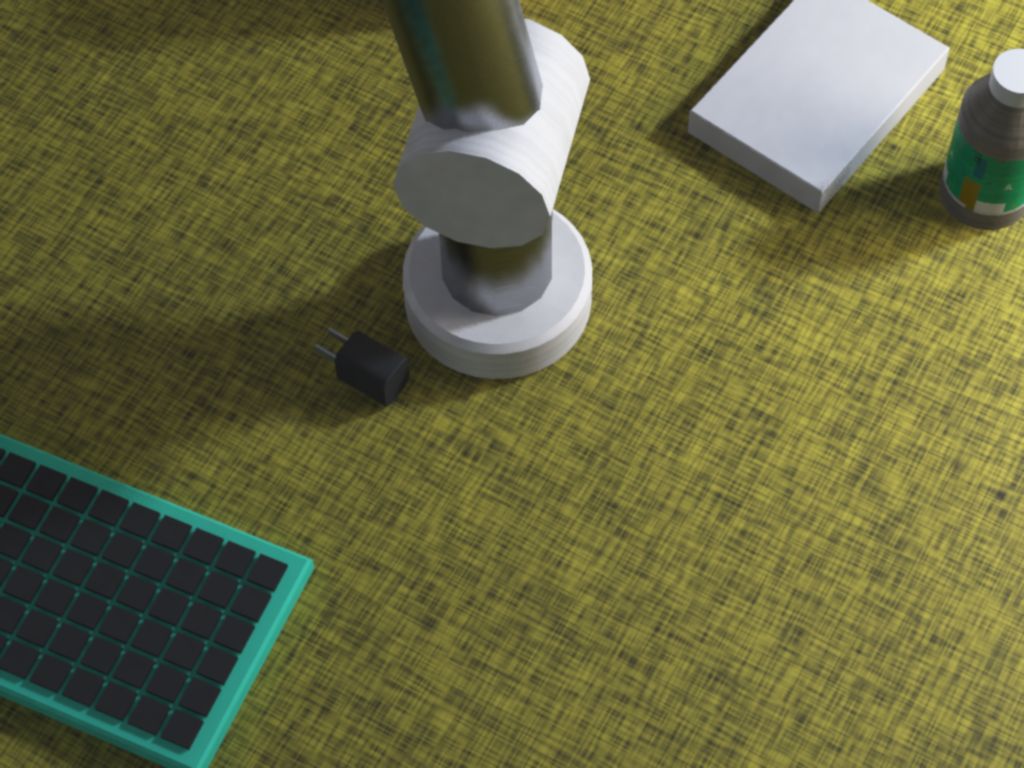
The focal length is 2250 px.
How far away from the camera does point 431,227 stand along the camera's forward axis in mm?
1145

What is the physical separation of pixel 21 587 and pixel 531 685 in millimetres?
271

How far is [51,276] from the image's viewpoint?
1289 mm

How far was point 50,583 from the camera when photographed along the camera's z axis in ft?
3.853

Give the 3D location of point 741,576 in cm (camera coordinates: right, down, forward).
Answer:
(12.2, 10.2, 119.0)

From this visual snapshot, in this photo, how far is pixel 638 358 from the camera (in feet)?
4.126

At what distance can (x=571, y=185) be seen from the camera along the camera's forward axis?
131.7cm

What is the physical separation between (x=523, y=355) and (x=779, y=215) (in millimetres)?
186

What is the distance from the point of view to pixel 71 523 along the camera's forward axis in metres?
1.192

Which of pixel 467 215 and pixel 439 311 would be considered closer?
pixel 467 215

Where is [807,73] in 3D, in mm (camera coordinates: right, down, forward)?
(175, -184, 1328)

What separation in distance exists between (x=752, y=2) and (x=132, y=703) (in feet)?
1.891

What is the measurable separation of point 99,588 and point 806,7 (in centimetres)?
54.6

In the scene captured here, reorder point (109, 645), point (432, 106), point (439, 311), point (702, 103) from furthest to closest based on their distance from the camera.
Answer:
point (702, 103) > point (439, 311) > point (109, 645) > point (432, 106)

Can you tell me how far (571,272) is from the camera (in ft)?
4.085

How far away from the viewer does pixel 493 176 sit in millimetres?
1092

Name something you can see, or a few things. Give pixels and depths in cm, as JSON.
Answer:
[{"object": "box", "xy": [817, 94], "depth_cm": 132.0}]

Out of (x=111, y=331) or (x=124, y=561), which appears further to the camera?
(x=111, y=331)
